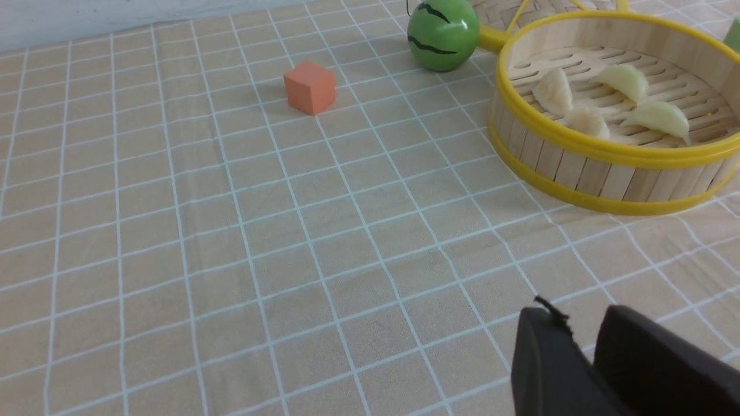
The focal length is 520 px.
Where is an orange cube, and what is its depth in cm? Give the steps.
Location: (311, 86)
Edge pixels: (306, 61), (315, 115)
Size in the image = √((315 - 306)² + (115 - 61)²) = 55 px
Actual size ≈ 5.4 cm
Depth = focal length × actual size / size in the image = 520 × 5.4 / 55 = 51.1 cm
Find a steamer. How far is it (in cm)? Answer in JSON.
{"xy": [589, 173], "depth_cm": 40.7}
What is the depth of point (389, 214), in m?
0.433
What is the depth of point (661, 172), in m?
0.390
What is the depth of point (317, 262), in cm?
39.9
